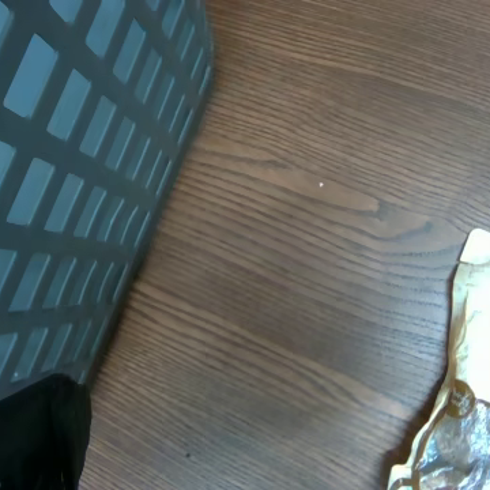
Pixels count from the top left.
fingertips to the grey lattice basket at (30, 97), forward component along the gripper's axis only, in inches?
3 inches
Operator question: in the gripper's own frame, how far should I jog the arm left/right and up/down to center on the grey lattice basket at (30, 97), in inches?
4 inches to the left; 2 inches up
